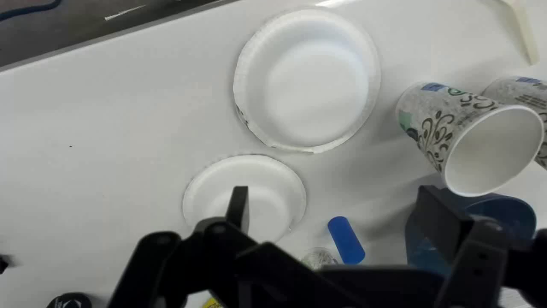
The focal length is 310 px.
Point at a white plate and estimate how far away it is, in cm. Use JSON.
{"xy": [306, 78], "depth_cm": 28.9}
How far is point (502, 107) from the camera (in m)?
0.251
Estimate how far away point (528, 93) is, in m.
0.329
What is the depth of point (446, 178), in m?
0.276
